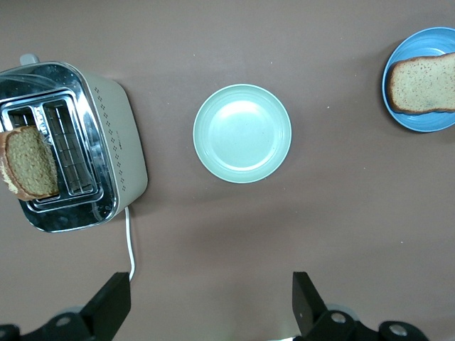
### If the arm reached for the image centre instead of the blue plate at (435, 40), which way would it be off from the blue plate at (435, 40), left or right?
Left.

### Would panning the wrist camera slightly right bring the toaster nearer the image centre?
No.

### Is it false that the toaster sits left of the photo's centre?
No.

